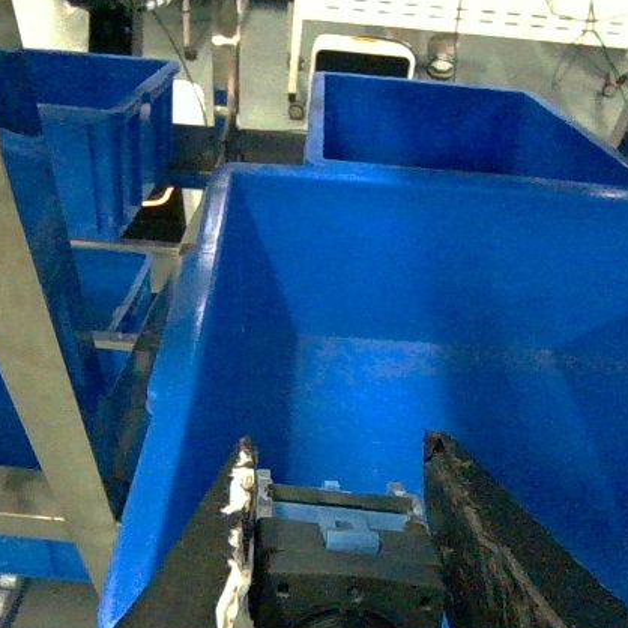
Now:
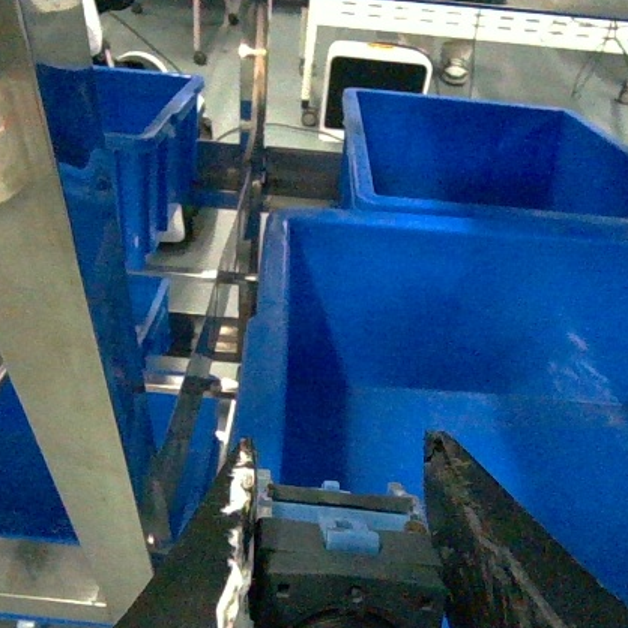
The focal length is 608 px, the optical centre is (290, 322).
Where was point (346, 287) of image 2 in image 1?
[291, 239]
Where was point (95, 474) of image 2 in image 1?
[39, 368]
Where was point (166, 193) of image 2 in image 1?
[139, 168]
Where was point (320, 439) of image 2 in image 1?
[270, 381]
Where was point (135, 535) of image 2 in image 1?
[80, 434]
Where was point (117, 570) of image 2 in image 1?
[68, 472]
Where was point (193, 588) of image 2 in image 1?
on the gripper
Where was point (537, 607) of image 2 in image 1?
on the gripper
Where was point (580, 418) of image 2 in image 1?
[515, 365]
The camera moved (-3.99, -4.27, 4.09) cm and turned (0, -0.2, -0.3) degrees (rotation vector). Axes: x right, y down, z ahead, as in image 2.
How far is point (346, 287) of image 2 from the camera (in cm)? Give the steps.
In image 1: (291, 239)
Lens distortion: small
Without the rotation = (291, 239) rotated by (0, 0.2, 0.3) degrees = (294, 239)
Shift in x = 294 − 346 = -52 px
Pixels from centre = 294 − 290 = 4 px
Depth = (focal length × move right − pixels from centre × move ahead) ÷ shift = (608 × (-3.99) − 4 × 4.09) ÷ (-52) = (-2425.92 − 16.36) ÷ (-52) = -2442.28 ÷ (-52) = 47.0 cm
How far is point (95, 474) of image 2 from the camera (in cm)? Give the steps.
In image 1: (39, 368)
Lens distortion: small
Without the rotation = (39, 368) rotated by (0, 0.2, 0.3) degrees = (41, 367)
Shift in y = 367 − 474 = -107 px
Pixels from centre = 367 − 322 = 45 px
Depth = (focal length × move down − pixels from centre × move ahead) ÷ shift = (608 × (-4.27) − 45 × 4.09) ÷ (-107) = (-2596.16 − 184.05) ÷ (-107) = -2780.21 ÷ (-107) = 26.0 cm
